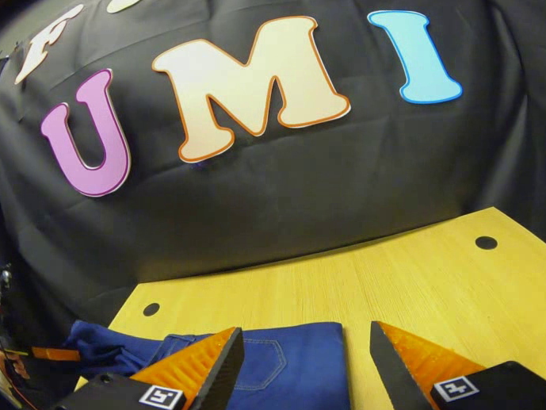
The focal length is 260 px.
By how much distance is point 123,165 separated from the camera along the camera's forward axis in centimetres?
50.7

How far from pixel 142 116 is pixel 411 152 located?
24.06 inches

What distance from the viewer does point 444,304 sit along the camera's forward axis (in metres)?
0.35

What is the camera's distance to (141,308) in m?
0.61

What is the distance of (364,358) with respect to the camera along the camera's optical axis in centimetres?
31.5

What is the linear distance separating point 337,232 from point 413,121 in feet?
1.15

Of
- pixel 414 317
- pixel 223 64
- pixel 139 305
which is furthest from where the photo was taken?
pixel 139 305

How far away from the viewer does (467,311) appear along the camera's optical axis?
1.037 feet

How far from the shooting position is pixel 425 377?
0.07 m

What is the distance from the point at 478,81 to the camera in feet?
1.38

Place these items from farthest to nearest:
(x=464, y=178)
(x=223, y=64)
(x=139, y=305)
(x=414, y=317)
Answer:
1. (x=139, y=305)
2. (x=464, y=178)
3. (x=223, y=64)
4. (x=414, y=317)

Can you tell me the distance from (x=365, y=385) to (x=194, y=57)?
74.7cm

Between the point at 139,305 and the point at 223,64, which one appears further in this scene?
the point at 139,305

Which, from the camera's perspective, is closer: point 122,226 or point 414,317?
point 414,317

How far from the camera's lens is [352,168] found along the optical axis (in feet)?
1.73

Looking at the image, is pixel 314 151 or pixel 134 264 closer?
pixel 314 151

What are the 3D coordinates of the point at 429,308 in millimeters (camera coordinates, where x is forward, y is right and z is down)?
(364, 280, 211)

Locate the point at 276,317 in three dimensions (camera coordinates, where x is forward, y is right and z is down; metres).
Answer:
(0.474, 0.002, 0.259)

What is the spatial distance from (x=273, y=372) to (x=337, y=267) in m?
0.32

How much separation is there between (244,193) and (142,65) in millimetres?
431

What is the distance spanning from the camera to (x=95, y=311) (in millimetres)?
743

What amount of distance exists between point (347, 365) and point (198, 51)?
731mm

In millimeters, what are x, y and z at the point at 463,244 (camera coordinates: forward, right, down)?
(485, 461, 102)
